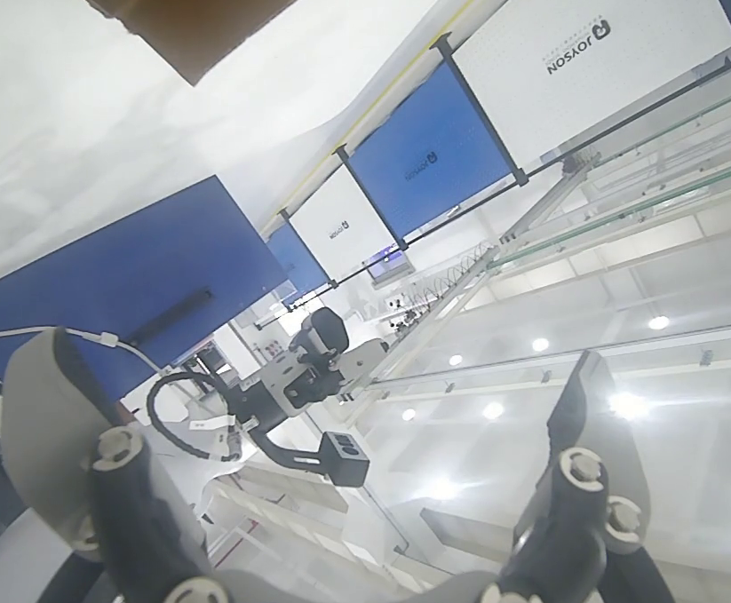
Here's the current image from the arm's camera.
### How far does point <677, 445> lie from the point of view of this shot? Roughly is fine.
425 centimeters.

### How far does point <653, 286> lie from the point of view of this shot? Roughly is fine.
536 centimeters.

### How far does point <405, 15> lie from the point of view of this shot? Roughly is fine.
53 centimeters.

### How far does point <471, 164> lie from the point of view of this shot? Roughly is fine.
343 centimeters.

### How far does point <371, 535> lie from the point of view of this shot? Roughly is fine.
705 centimeters.

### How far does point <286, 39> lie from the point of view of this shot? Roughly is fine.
40 centimeters.

